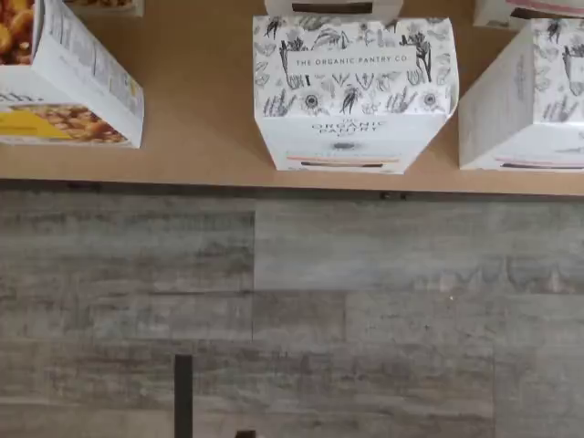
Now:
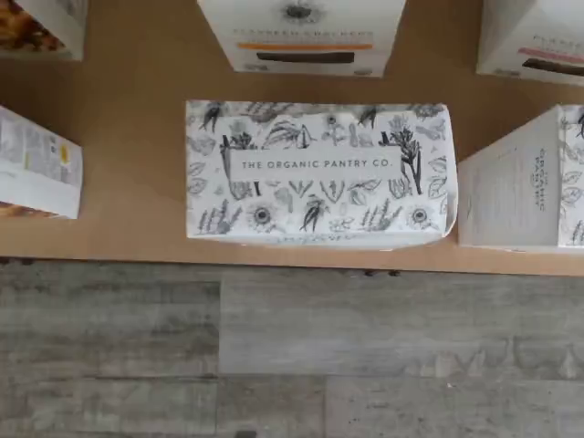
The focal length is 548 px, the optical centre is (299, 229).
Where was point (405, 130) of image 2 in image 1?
[419, 33]
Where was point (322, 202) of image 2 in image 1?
[357, 89]
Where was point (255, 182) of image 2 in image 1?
[306, 75]
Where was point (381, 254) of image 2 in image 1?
[395, 176]
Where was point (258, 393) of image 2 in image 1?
[288, 306]
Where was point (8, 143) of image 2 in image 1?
[100, 67]
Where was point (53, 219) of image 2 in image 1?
[121, 148]
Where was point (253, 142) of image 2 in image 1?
[304, 45]
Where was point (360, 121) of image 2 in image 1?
[385, 28]
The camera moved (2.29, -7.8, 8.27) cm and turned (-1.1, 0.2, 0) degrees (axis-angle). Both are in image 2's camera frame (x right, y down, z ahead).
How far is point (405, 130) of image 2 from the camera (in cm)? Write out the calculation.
In image 1: (419, 33)
Lens distortion: small
Without the rotation = (419, 33) rotated by (1.1, -0.2, 0) degrees = (418, 21)
Parallax in y = 21 - 130 = -109 px
Pixels from centre = 21 - 229 = -208 px
Depth = (focal length · move down - pixels from centre · move ahead) / parallax = (548 · (-7.8) - (-208) · 8.27) / (-109) = (-4274.4 - (-1720.16)) / (-109) = -2554.24 / (-109) = 23.4 cm
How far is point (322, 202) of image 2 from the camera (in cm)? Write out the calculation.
In image 1: (357, 89)
Lens distortion: small
Without the rotation = (357, 89) rotated by (1.1, -0.2, 0) degrees = (355, 78)
Parallax in y = 78 - 202 = -124 px
Pixels from centre = 78 - 229 = -151 px
Depth = (focal length · move down - pixels from centre · move ahead) / parallax = (548 · (-7.8) - (-151) · 8.27) / (-124) = (-4274.4 - (-1248.77)) / (-124) = -3025.63 / (-124) = 24.4 cm
